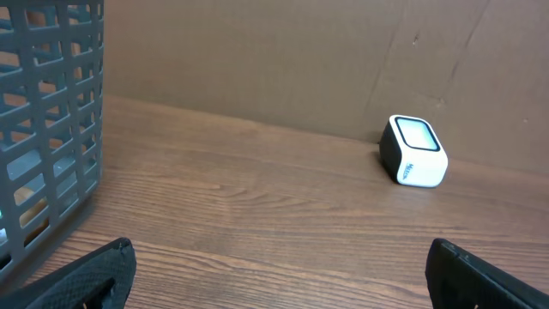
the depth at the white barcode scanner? about 47.5 centimeters
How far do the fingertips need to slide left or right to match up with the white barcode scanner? 23.4 centimeters to the right
